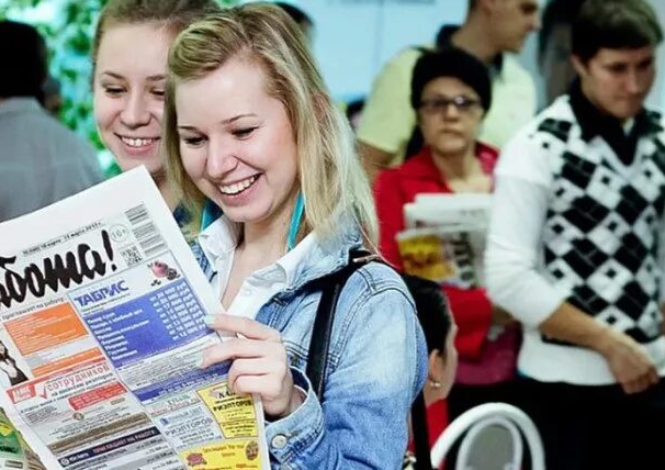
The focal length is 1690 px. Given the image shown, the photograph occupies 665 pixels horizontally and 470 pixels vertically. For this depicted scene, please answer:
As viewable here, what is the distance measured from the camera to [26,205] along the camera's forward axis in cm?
453

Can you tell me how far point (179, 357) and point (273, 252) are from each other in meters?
0.26

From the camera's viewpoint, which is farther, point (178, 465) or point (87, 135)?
point (87, 135)

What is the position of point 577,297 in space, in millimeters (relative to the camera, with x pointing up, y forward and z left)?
(-151, 4121, -593)

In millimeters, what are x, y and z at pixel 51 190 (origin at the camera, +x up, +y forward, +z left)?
(123, 4631, 776)

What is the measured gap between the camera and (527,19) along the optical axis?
17.5 feet

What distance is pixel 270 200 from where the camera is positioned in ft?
6.02

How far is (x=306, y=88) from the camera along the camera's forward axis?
1.86 meters

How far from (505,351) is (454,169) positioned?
22.1 inches

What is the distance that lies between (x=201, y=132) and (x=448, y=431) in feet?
5.48

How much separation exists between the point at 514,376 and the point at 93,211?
298 cm

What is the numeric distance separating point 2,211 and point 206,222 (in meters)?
2.72

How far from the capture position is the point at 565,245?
4128 millimetres

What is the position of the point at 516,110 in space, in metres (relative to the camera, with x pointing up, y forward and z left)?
(0.39, 5.40, -0.58)

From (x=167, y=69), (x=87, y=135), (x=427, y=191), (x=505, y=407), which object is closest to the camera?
(x=167, y=69)

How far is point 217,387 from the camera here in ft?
5.57

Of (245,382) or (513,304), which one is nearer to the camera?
(245,382)

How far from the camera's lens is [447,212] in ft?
14.6

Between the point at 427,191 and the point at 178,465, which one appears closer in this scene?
the point at 178,465

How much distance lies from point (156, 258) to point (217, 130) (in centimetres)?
22

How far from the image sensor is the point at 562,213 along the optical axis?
4118mm

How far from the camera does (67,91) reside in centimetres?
969

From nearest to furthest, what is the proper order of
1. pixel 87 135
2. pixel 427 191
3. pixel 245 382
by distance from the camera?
pixel 245 382 → pixel 427 191 → pixel 87 135
